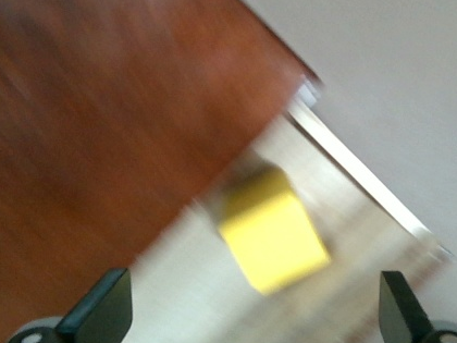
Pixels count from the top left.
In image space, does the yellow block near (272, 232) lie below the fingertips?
no
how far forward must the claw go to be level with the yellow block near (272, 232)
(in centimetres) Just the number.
9
